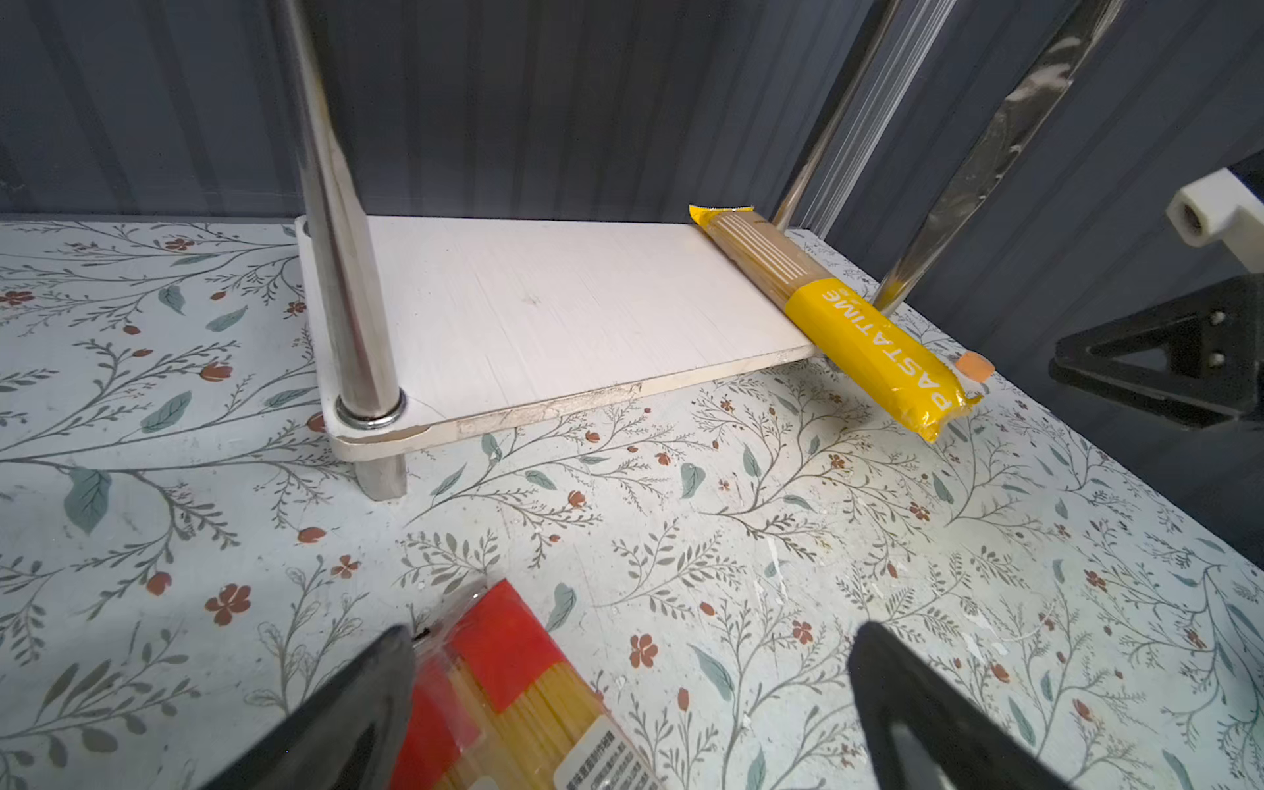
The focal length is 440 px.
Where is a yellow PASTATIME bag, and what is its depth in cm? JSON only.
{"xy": [897, 371], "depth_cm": 34.2}
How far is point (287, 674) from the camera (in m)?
0.192
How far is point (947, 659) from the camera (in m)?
0.287
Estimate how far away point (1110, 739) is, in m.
0.282
